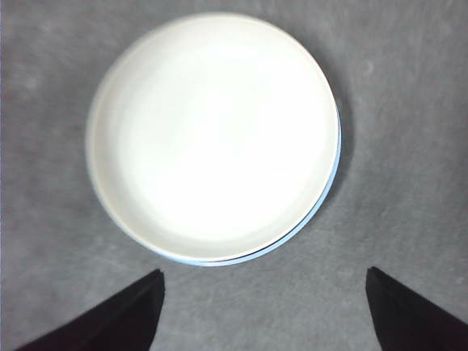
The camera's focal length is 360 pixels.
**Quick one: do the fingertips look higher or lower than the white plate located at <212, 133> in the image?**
The fingertips are lower in the image.

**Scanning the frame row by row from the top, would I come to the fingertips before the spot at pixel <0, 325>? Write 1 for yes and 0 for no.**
1.

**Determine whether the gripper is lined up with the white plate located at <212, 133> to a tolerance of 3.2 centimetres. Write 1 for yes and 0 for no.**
0

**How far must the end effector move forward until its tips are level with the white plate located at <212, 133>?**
8.6 inches in the pointing direction.

